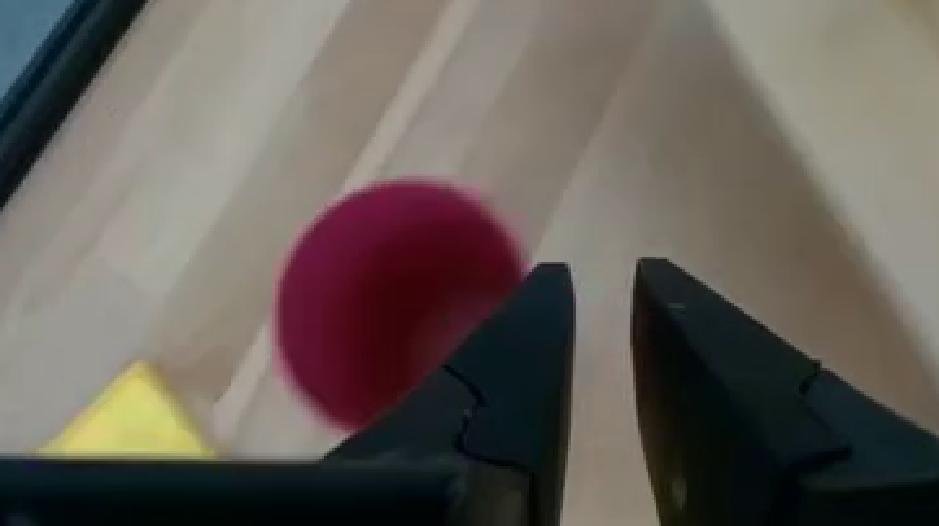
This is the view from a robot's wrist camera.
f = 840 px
### how far ahead of the gripper tips is the tumbler located at x=385, y=296 along its axis
(Unit: m) Format: JSON
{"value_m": 0.175}

### Is the tumbler located at x=385, y=296 on the gripper's right or left side? Format: JSON
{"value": "left"}

